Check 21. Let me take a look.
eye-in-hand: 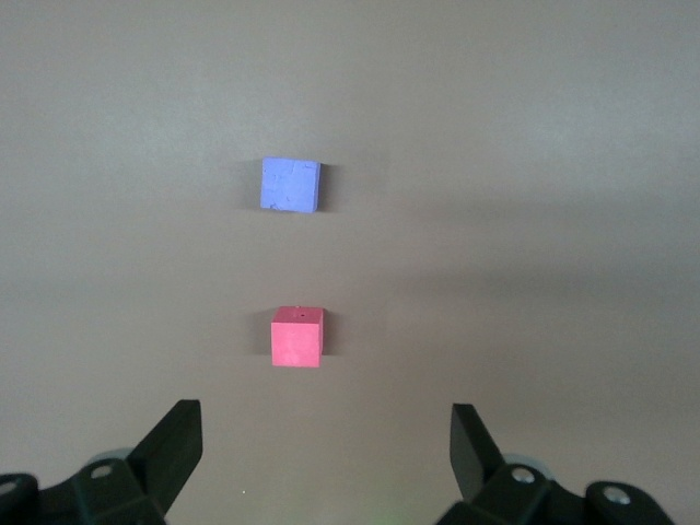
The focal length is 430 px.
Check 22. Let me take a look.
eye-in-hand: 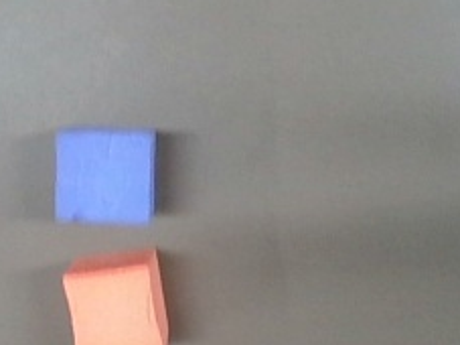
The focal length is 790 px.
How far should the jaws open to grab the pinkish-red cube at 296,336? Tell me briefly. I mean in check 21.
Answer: The real-world width of the pinkish-red cube at 296,336 is close to 6.5 cm.
